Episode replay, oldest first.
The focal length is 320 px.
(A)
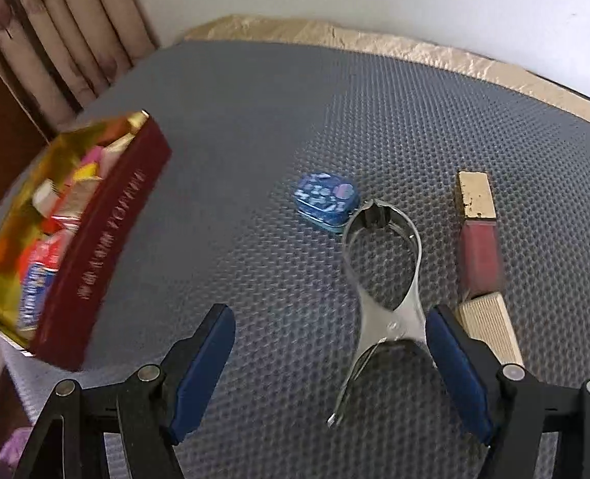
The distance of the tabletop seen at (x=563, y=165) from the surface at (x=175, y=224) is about 308 millimetres.
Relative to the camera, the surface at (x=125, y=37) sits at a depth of 639 millimetres.
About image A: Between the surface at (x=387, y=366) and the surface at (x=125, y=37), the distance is 942 millimetres.
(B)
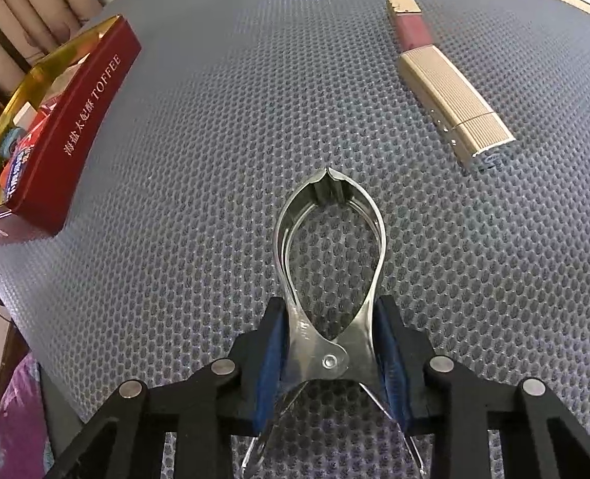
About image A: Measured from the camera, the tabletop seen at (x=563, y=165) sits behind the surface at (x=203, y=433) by 28 millimetres.
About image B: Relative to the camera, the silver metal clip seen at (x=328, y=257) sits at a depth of 133 millimetres.
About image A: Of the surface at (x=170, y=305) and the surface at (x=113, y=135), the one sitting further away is the surface at (x=113, y=135).
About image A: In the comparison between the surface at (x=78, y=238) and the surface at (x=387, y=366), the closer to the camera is the surface at (x=387, y=366).
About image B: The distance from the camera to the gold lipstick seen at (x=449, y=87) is 132 millimetres.
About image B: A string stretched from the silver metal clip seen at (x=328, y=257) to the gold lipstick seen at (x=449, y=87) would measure 105 millimetres.
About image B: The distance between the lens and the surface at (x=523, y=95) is 141 millimetres.
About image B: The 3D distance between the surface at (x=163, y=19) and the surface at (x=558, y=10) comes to 450 millimetres.
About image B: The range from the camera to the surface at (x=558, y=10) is 168 millimetres.
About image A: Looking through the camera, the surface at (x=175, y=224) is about 233 millimetres away.
